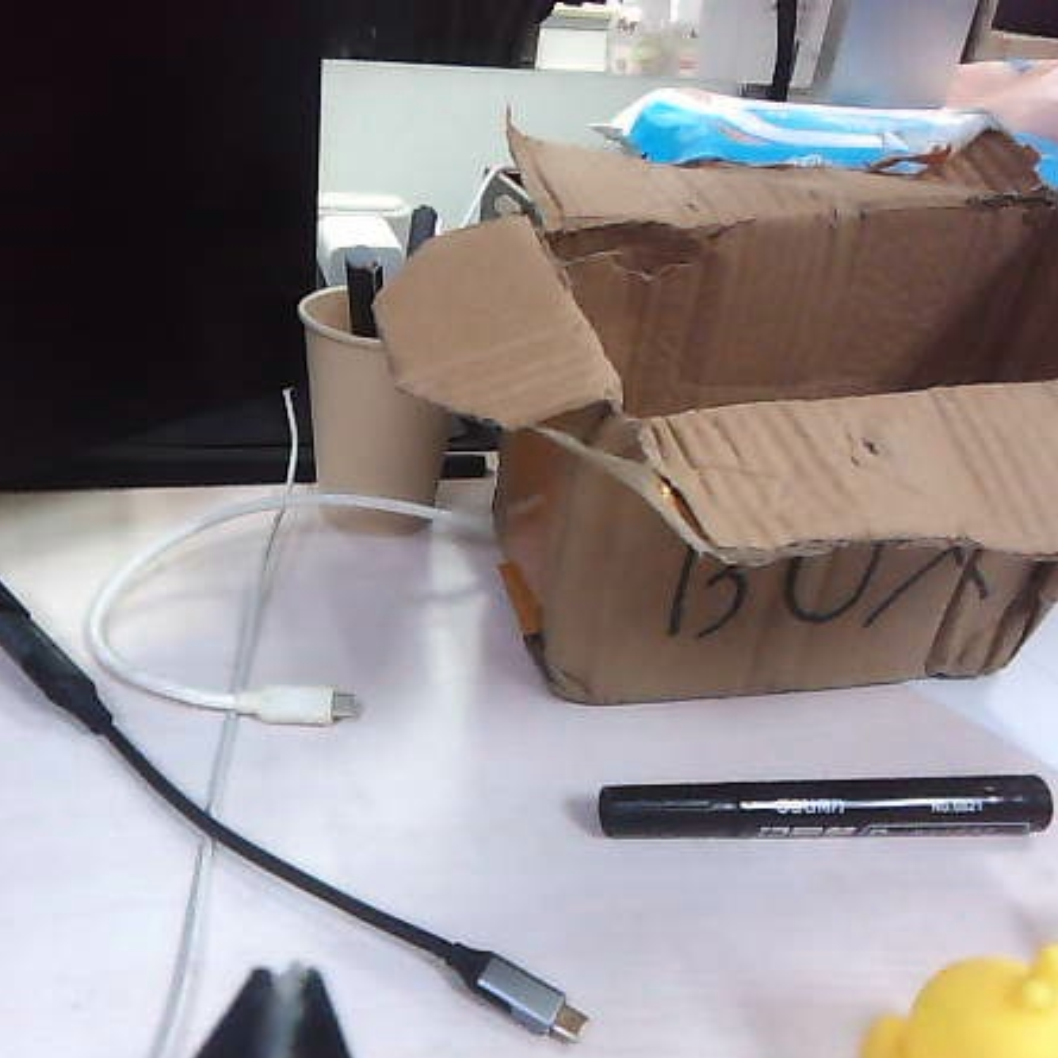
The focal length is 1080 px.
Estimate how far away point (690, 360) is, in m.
0.404
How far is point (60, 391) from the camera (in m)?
0.393
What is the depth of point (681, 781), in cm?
34.9
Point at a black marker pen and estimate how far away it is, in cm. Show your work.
Pixel: (826, 807)
Opposite edges: (597, 810), (1051, 805)
Size in pixels = sqrt((1051 - 597)^2 + (810 - 805)^2) = 454 px
Real size ≈ 14.0 cm
Distance = focal length * real size / size in pixels = 1080 * 14.0 / 454 = 33.3 cm
